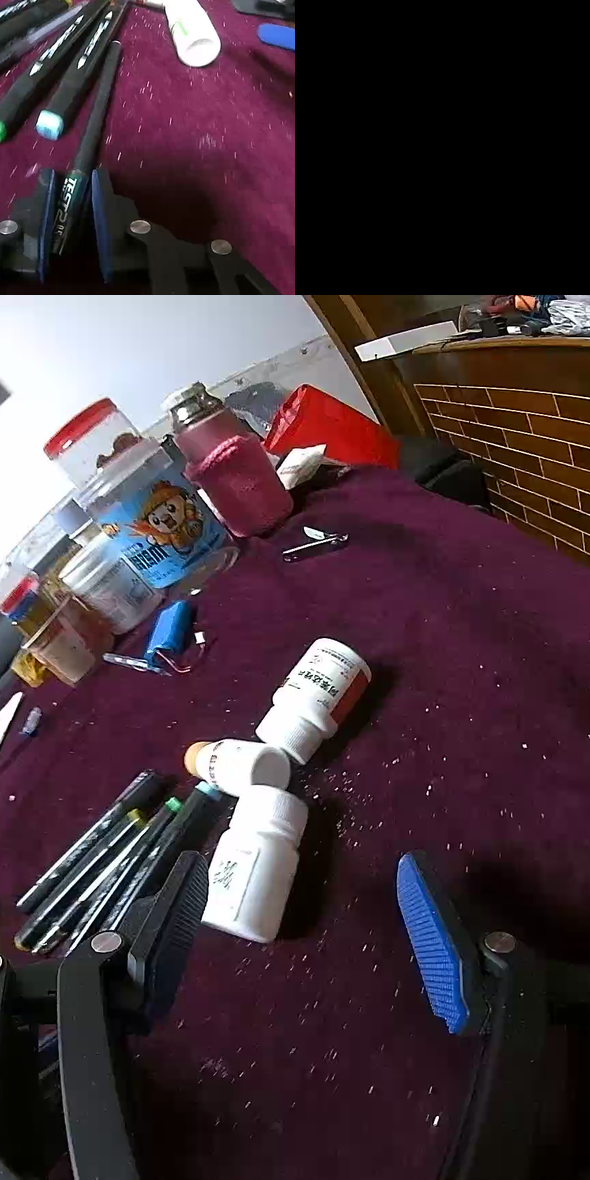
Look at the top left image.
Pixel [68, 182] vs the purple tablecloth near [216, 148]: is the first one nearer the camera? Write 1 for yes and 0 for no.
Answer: 1
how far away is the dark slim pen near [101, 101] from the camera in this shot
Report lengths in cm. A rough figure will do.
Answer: 15 centimeters
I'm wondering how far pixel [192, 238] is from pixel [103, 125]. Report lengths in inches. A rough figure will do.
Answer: 3 inches
